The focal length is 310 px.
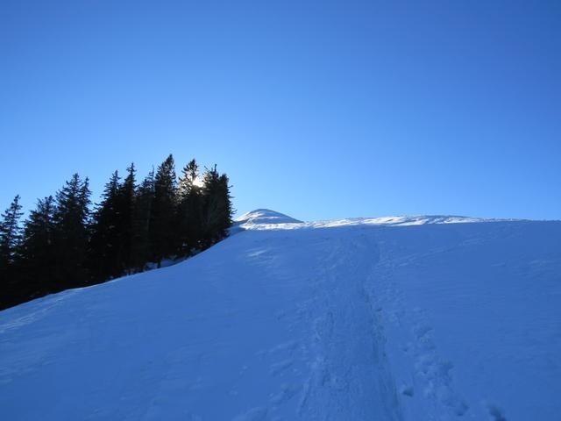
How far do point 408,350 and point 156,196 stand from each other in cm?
3661

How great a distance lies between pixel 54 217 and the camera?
29719mm

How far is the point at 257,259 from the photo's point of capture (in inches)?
713

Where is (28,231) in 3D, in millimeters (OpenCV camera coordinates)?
(-24081, 2052, 29297)

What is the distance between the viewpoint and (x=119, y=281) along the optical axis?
54.3ft

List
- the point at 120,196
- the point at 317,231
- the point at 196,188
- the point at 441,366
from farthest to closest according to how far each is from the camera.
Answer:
1. the point at 196,188
2. the point at 120,196
3. the point at 317,231
4. the point at 441,366

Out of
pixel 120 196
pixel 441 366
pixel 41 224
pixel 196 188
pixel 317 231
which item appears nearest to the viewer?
pixel 441 366

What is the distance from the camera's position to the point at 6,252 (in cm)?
3119

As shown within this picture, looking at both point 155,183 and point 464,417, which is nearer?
point 464,417

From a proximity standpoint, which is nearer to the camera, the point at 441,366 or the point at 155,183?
the point at 441,366

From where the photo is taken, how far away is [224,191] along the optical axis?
144 ft

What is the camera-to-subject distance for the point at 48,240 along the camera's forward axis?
2817 cm

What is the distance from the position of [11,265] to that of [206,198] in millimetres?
20591

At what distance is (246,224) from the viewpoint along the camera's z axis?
43469mm

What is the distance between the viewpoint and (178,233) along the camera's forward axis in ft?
116

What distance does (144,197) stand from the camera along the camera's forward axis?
1382 inches

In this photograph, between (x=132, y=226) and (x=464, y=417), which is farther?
(x=132, y=226)

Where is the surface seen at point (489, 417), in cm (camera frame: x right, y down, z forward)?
(350, 347, 513)

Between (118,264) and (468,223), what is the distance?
3200 cm

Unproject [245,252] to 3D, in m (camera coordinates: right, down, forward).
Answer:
(-2.31, 2.78, 20.45)

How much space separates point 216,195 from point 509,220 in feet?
99.7

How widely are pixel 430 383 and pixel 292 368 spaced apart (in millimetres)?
2998

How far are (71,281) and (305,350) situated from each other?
89.9 feet
